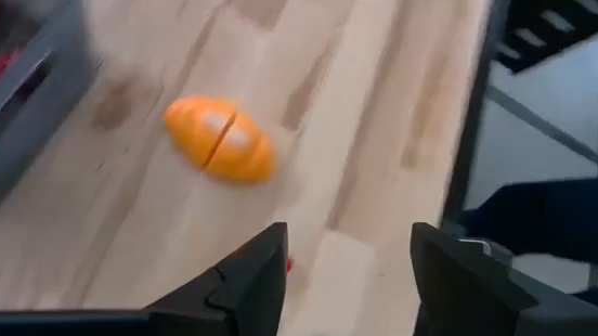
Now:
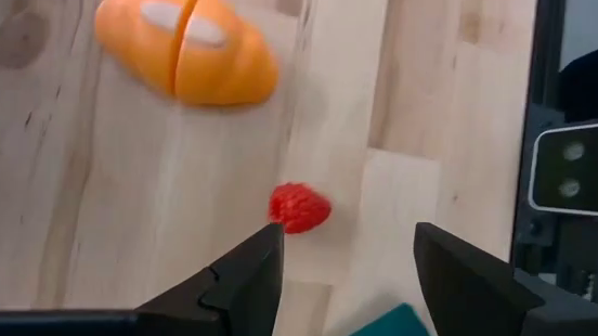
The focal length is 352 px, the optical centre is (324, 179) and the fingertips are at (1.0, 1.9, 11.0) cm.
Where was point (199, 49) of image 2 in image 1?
[232, 147]
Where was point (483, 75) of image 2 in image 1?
[414, 193]
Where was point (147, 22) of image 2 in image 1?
[204, 125]
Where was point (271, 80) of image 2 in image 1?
[269, 172]
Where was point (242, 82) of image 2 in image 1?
[251, 171]
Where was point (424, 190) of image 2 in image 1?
[359, 265]
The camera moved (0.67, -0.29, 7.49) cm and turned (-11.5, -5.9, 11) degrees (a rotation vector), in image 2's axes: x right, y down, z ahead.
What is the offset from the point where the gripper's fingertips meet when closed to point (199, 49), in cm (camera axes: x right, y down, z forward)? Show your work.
In image 1: (232, 147)
Lens distortion: small
Without the rotation = (232, 147) rotated by (11.5, 5.9, -11) degrees = (256, 91)
Parallax in x = 256 - 199 = 57 px
Pixels from centre = 256 - 324 = -68 px
Depth = (focal length · move right - pixels from centre · move ahead) / parallax = (352 · 0.67 - (-68) · 7.49) / 57 = (235.84 - (-509.32)) / 57 = 745.16 / 57 = 13.1 cm
Right of the camera = (x - centre x) · depth / focal length = (199 - 324) · 13.1 / 352 = -4.7 cm
Down from the camera = (y - centre y) · depth / focal length = (49 - 179) · 13.1 / 352 = -4.8 cm
Offset = (right, down, depth) - fingertips = (-4.7, -4.8, 13.1) - (1.0, 1.9, 11.0) = (-5.7, -6.7, 2.1) cm
Would closing now pinch that exact spot? no
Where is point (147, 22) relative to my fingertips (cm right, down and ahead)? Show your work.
In image 1: (204, 125)
Lens distortion: small
Without the rotation = (204, 125) rotated by (11.5, 5.9, -11) degrees = (224, 74)
Parallax in x = 224 - 147 = 77 px
Pixels from centre = 224 - 324 = -100 px
Depth = (focal length · move right - pixels from centre · move ahead) / parallax = (352 · 0.67 - (-100) · 7.49) / 77 = (235.84 - (-749)) / 77 = 984.84 / 77 = 12.8 cm
Right of the camera = (x - centre x) · depth / focal length = (147 - 324) · 12.8 / 352 = -6.4 cm
Down from the camera = (y - centre y) · depth / focal length = (22 - 179) · 12.8 / 352 = -5.7 cm
Offset = (right, down, depth) - fingertips = (-6.4, -5.7, 12.8) - (1.0, 1.9, 11.0) = (-7.4, -7.6, 1.8) cm
Would closing now pinch that exact spot? no
